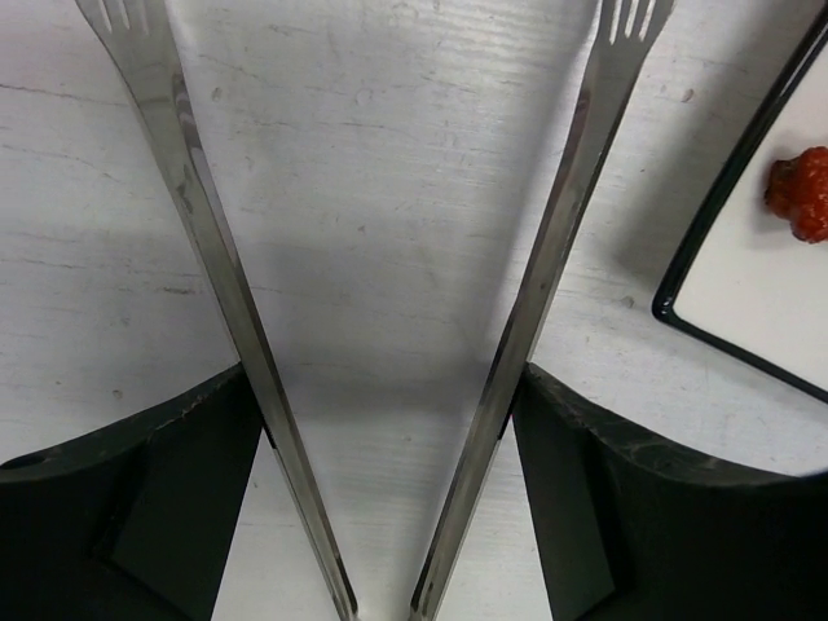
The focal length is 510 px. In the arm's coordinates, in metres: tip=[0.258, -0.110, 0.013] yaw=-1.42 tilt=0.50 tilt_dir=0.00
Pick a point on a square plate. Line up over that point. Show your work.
Square plate: at (743, 287)
Spot straight below the gripper: (385, 366)
Gap right in the picture: about 0.090 m
Gap up in the picture: about 0.031 m
Picture right, in the arm's axes = (cos(yaw), sin(yaw)) = (cos(-1.42), sin(-1.42)) = (0.150, -0.989)
Picture up, in the arm's axes = (-sin(yaw), cos(yaw)) = (0.989, 0.150)
Move = gap right * picture right + gap up * picture up = 0.090 * (0.150, -0.989) + 0.031 * (0.989, 0.150) = (0.044, -0.084) m
Goal = tip + move = (0.258, -0.110) + (0.044, -0.084) = (0.302, -0.194) m
Distance to move = sqrt(0.044^2 + (-0.084)^2) = 0.095 m
Lined up already (within 0.02 m)? 0.095 >= 0.02, so no
